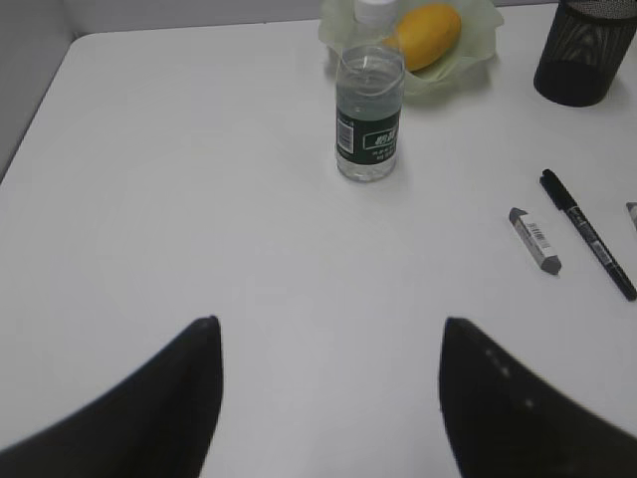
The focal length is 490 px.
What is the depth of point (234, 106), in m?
0.56
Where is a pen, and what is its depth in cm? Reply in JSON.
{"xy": [564, 203], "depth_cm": 44.0}
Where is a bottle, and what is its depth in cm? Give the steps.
Pixel: (370, 75)
Opposite edges: (336, 90), (403, 91)
Apparent size = √((403 - 336)² + (91 - 90)²) = 67 px
Physical size ≈ 5.6 cm
Depth = focal length × physical size / apparent size = 490 × 5.6 / 67 = 41.0 cm
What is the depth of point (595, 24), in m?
0.47
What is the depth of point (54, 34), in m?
0.62
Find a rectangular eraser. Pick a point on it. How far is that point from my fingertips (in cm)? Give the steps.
Where the fingertips would meet: pixel (329, 365), depth ≈ 12.0 cm
Rectangular eraser: pixel (531, 236), depth ≈ 40.9 cm
Ahead = object depth - fingertip depth = 40.9 - 12.0 = 28.9 cm
Right of the fingertips ≈ 17.5 cm
Down from the fingertips ≈ -2.3 cm
Total distance = √(ahead² + right² + down²) = √(28.9² + 17.5² + (-2.3)²) = 33.9 cm
